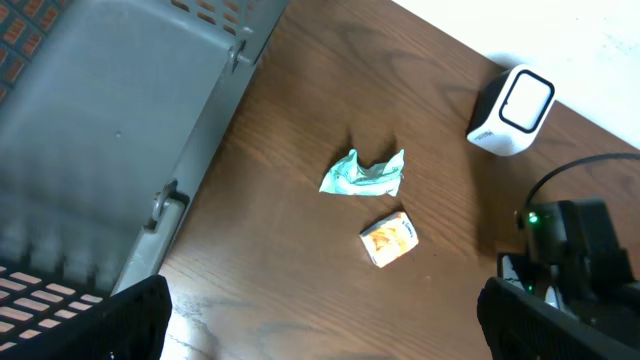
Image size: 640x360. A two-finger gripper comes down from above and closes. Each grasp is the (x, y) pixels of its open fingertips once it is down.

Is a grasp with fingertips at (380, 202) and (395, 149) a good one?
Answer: Yes

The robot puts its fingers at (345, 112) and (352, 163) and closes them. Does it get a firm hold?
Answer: No

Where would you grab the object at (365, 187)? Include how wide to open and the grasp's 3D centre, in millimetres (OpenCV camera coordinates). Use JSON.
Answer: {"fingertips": [[354, 147], [361, 199]], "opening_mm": 77, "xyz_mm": [53, -11, 474]}

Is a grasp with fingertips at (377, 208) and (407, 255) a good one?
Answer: Yes

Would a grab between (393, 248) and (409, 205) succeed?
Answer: No

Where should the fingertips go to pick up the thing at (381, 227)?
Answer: [[370, 215], [401, 256]]

